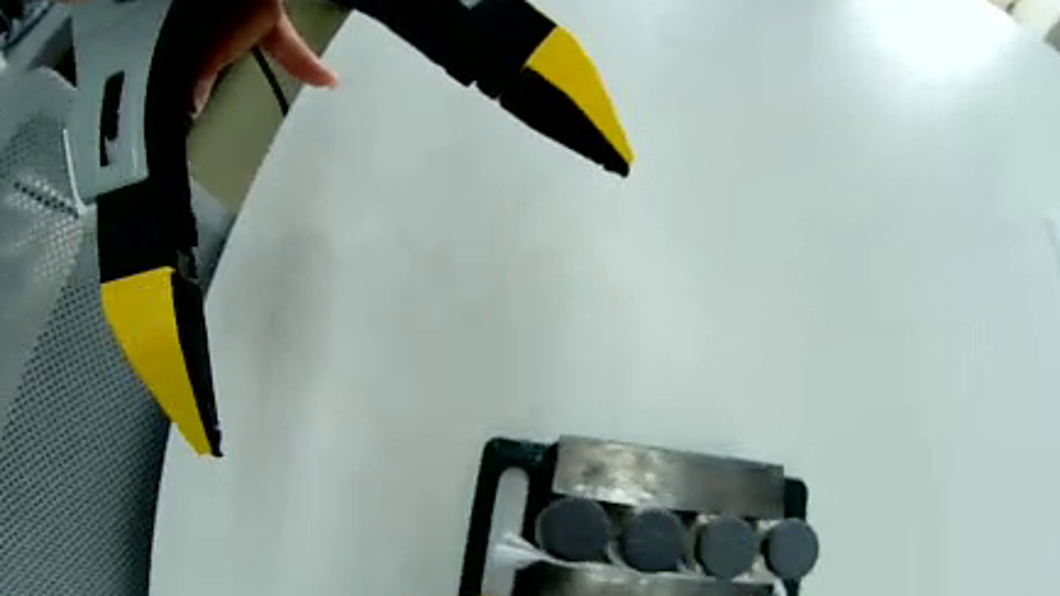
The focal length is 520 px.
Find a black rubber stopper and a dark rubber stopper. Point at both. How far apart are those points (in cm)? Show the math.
Black rubber stopper: at (570, 526), depth ≈ 14.4 cm
Dark rubber stopper: at (653, 543), depth ≈ 14.0 cm
Offset across the image ≈ 2.4 cm
Depth offset = 14.4 − 14.0 = 0.4 cm
Distance = √(offset across the image² + depth offset²) = √(2.4² + 0.4²) = 2.4 cm
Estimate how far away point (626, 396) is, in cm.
21.9
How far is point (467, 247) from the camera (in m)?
0.24
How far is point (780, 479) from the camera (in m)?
0.17
